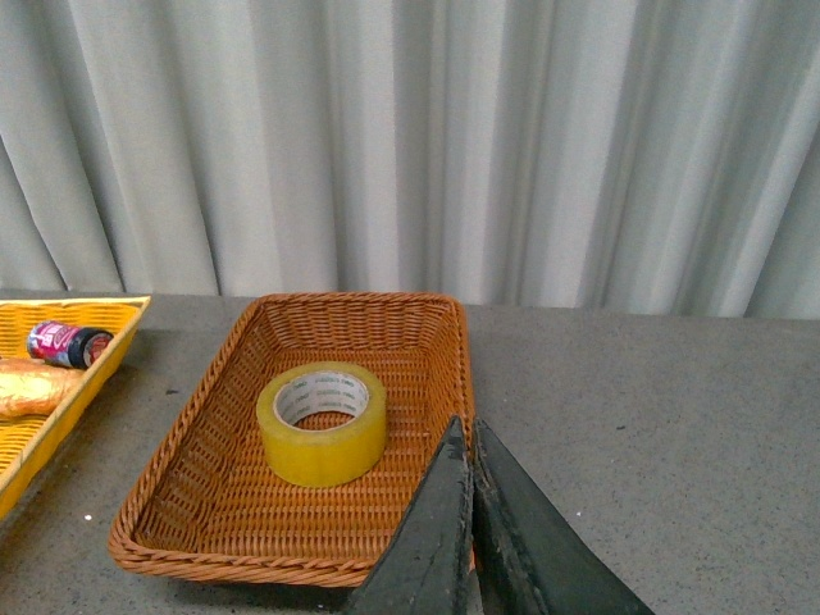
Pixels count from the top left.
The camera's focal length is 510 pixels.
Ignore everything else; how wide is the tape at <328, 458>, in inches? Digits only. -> 4.1
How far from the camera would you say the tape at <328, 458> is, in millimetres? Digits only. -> 402
